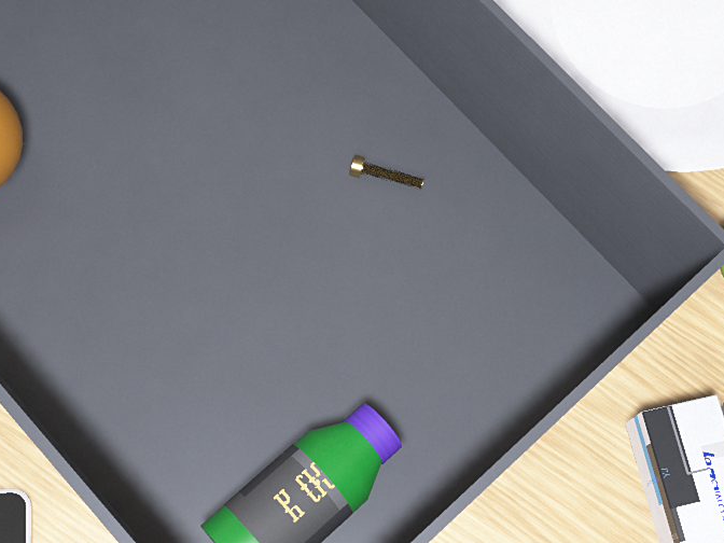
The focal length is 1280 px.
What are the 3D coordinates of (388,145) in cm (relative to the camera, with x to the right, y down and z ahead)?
(1.5, -7.2, 72.8)

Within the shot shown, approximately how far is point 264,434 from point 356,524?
2.64 inches

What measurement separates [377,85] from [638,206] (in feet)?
0.590

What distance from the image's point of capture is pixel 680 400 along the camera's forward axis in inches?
27.40

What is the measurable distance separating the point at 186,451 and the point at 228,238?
0.119 metres

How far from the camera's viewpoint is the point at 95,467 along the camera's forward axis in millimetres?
665

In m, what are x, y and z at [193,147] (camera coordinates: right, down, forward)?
(-0.095, -0.070, 0.721)

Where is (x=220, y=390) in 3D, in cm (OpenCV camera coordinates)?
(-7.5, 6.3, 68.1)

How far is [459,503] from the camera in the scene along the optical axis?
0.553 metres

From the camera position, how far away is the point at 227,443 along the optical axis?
0.673 meters

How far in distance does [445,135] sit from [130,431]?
24.1cm

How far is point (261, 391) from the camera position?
68.2 cm

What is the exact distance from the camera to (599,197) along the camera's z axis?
2.193 feet

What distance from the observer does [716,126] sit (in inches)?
28.91

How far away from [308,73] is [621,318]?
0.226m

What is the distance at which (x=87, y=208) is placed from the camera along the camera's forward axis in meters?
0.707

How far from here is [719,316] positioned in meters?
0.712
